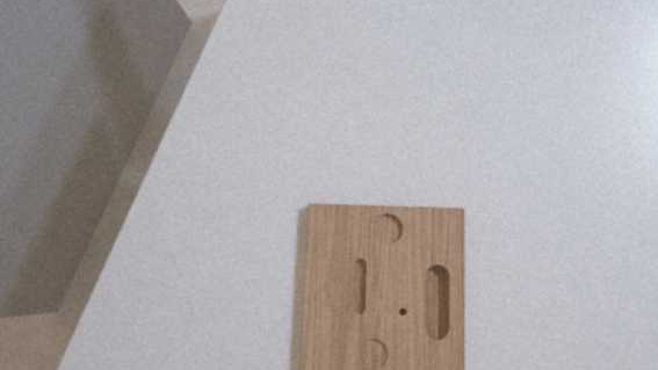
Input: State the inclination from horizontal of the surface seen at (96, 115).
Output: ~90 degrees
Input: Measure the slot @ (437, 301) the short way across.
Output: ~0.02 meters
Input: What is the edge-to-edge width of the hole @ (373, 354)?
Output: ~0.02 meters
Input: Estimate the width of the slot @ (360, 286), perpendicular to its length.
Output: ~0.01 meters
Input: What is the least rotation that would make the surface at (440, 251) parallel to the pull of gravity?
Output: ~90 degrees
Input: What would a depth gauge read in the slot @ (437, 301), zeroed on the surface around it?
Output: ~0.01 meters
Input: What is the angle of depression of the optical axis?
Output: ~80 degrees
